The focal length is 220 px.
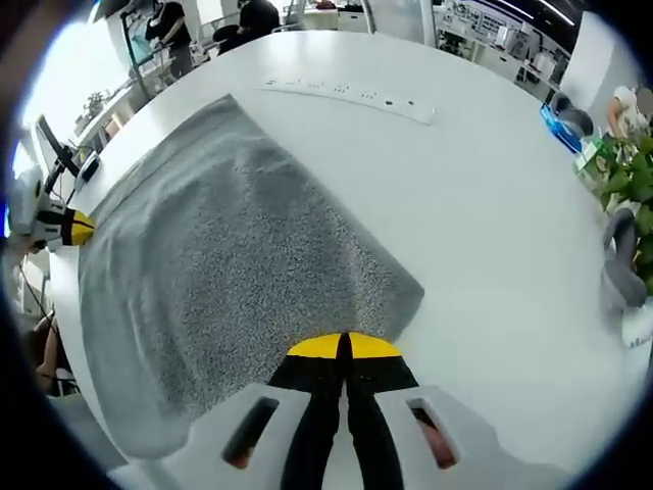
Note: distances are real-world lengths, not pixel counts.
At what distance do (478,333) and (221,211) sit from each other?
204mm

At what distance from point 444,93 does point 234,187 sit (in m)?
0.343

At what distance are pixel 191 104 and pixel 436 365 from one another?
1.621ft

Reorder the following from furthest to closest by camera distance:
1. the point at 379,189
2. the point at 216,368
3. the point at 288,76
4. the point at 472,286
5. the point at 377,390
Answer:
the point at 288,76 → the point at 379,189 → the point at 472,286 → the point at 216,368 → the point at 377,390

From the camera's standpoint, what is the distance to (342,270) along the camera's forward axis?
12.8 centimetres

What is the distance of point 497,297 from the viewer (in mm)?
126

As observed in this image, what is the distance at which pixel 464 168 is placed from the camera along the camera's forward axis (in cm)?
18.2

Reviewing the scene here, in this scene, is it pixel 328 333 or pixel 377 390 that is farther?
pixel 328 333

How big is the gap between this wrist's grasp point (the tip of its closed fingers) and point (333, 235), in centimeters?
6.1

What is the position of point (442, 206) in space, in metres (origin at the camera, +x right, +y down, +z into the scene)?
(0.085, -0.027, 0.161)

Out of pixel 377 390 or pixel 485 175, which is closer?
pixel 377 390

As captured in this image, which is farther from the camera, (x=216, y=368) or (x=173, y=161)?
(x=173, y=161)

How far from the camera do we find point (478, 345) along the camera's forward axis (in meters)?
0.112

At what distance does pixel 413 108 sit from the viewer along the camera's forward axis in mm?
230

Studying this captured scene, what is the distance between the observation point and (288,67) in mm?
308

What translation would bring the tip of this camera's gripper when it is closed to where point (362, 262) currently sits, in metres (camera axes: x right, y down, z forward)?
(0.004, -0.041, 0.003)

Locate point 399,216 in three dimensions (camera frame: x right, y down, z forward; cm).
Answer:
(4.6, -1.7, 15.6)

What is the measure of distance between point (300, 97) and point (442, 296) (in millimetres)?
280

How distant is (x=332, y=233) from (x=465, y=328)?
112mm

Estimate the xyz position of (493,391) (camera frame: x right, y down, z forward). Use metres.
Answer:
(0.112, 0.109, 0.095)

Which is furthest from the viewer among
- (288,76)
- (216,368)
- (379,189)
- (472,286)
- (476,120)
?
(288,76)

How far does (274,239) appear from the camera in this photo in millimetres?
136

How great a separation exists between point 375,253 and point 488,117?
31.4 centimetres

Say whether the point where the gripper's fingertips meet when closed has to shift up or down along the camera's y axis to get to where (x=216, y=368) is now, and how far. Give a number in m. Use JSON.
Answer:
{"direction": "down", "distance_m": 0.022}

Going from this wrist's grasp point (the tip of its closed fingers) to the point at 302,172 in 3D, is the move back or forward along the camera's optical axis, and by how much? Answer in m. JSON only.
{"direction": "forward", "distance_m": 0.040}

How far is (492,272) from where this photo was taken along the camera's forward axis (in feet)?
0.443

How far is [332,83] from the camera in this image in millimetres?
262
